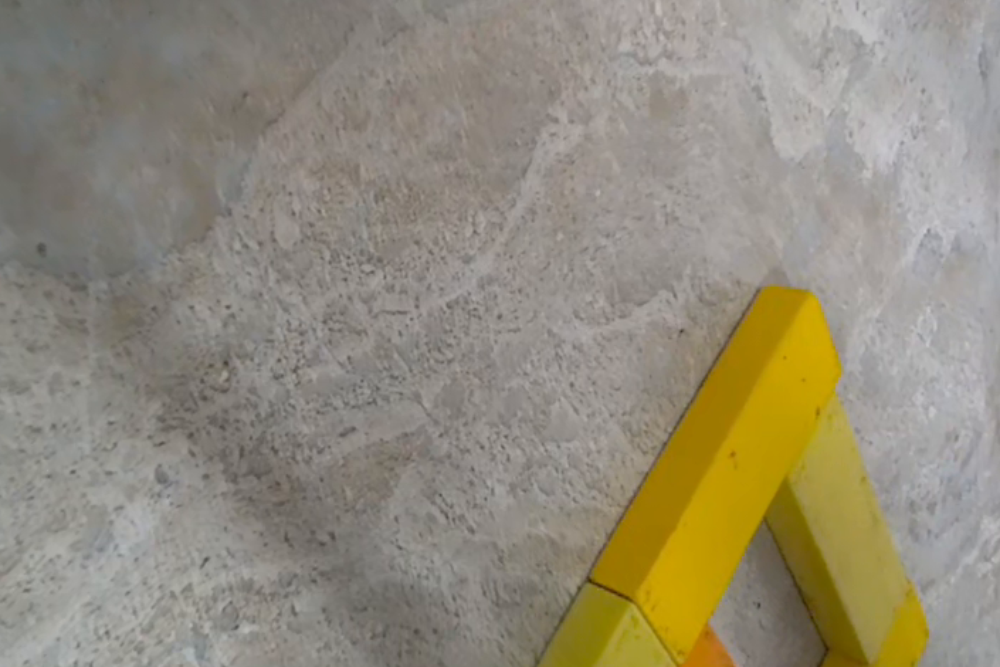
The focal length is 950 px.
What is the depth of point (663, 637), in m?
0.21
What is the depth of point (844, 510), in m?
0.26
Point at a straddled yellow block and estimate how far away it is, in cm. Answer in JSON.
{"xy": [675, 547], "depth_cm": 21.3}
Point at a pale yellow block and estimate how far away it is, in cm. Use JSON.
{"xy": [827, 517], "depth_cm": 25.7}
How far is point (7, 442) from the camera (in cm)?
13.1
